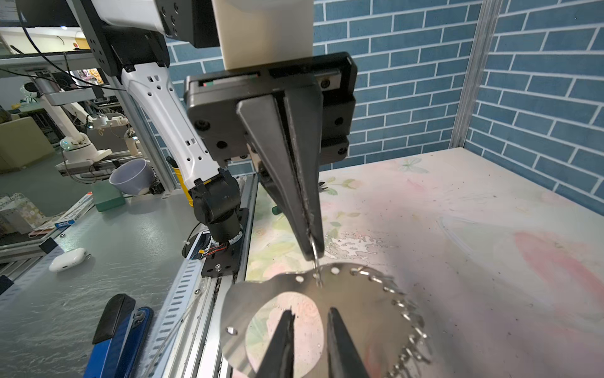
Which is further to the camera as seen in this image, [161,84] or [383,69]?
[383,69]

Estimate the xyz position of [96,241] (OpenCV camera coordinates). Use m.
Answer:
(-0.545, 0.109, 0.550)

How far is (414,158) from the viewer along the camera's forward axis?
0.707 metres

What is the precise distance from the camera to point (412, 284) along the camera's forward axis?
1.141 feet

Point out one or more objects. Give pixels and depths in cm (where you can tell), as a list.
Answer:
- blue stapler [120, 334]: 29.7 cm
- key ring [357, 294]

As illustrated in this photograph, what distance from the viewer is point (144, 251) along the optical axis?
497 millimetres

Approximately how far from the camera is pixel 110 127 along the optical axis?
95.6 cm

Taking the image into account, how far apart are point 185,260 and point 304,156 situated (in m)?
0.460

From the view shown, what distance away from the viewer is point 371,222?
0.481m

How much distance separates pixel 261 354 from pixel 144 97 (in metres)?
0.399

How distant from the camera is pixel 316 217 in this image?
10.4 cm

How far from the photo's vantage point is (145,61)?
1.099 ft

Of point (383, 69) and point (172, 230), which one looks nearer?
point (172, 230)

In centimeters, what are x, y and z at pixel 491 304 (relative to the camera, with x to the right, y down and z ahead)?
(27.3, 14.7, 30.9)

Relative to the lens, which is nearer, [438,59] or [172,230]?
[172,230]

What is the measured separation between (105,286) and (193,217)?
0.215 metres

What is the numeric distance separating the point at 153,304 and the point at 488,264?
590 millimetres

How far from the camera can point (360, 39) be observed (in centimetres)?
58.8
